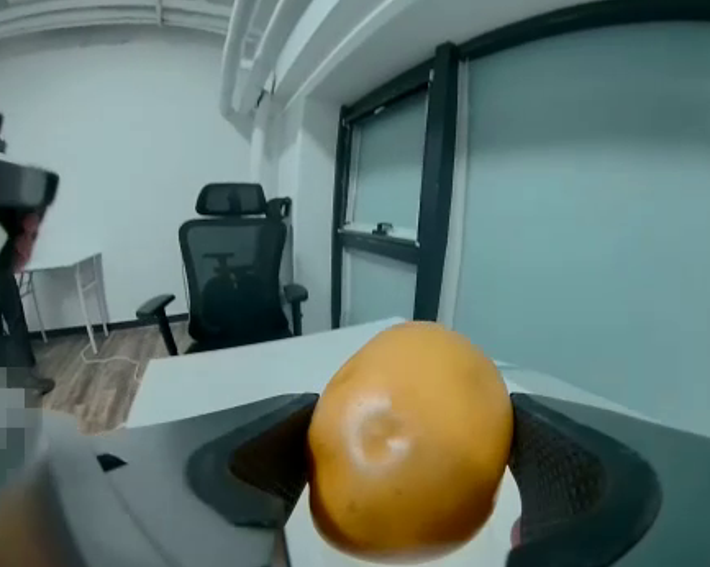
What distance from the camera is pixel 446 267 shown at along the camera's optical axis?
0.999 metres

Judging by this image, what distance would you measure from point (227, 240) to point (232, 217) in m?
0.133

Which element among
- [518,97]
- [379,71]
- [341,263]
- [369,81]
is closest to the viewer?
[518,97]

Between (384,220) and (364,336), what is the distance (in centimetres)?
92.9

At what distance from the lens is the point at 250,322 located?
125.9 centimetres

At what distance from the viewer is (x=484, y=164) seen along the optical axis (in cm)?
77.9

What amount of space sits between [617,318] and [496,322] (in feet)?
1.414

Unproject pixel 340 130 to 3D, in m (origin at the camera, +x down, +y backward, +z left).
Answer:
(-1.042, -1.559, 0.140)

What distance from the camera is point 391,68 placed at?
0.986 m

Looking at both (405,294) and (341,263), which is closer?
(405,294)

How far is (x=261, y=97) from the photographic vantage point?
5.805ft

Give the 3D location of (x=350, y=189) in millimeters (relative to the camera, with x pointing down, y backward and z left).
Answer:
(-637, -1639, 49)

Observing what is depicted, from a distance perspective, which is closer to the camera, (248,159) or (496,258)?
(496,258)

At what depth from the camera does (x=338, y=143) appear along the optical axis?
1.585 metres

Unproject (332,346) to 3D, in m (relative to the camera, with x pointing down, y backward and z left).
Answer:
(0.139, -0.552, 0.053)

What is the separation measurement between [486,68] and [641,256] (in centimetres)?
89.0

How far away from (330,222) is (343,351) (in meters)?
1.359

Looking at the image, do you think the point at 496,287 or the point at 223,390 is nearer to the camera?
the point at 223,390

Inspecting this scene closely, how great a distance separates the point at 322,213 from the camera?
1.715 metres

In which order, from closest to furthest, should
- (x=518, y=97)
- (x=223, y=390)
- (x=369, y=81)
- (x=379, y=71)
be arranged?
1. (x=223, y=390)
2. (x=518, y=97)
3. (x=379, y=71)
4. (x=369, y=81)

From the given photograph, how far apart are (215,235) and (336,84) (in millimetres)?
1050

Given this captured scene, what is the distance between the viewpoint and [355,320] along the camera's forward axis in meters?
1.850

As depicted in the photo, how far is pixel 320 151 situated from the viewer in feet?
5.167
